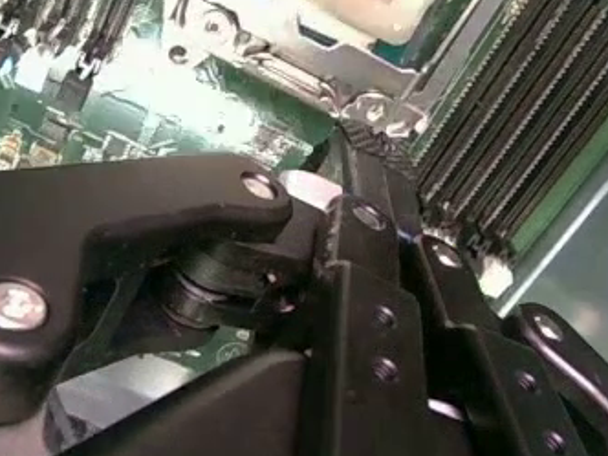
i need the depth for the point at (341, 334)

I'd say 8.5cm.

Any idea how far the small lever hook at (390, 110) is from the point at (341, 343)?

Around 11.9cm.

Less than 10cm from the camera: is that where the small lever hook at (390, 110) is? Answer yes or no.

no

